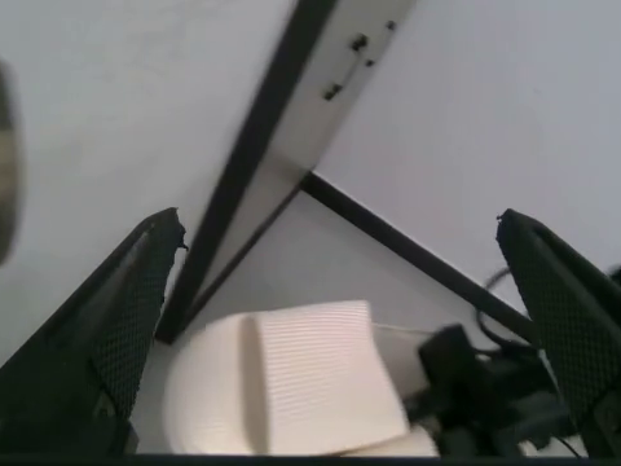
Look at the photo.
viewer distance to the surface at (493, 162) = 32.1in
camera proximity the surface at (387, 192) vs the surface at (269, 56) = The surface at (269, 56)
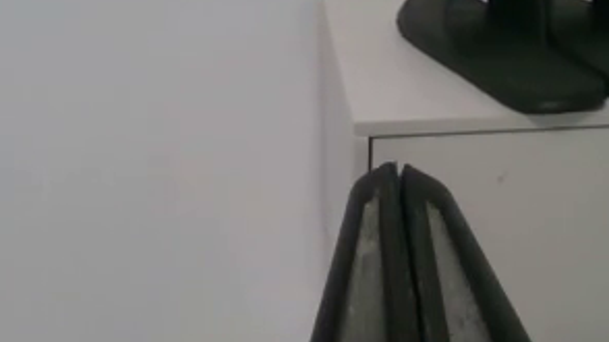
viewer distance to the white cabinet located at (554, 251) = 15.8in
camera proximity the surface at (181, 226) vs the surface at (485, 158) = The surface at (485, 158)
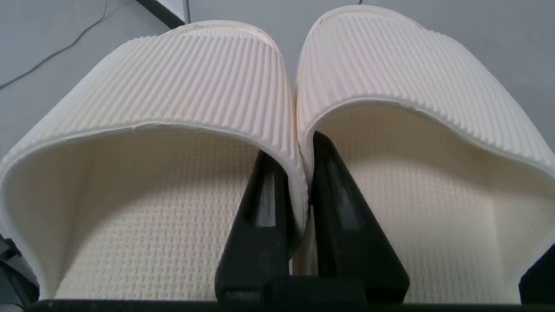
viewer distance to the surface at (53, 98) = 31.6in
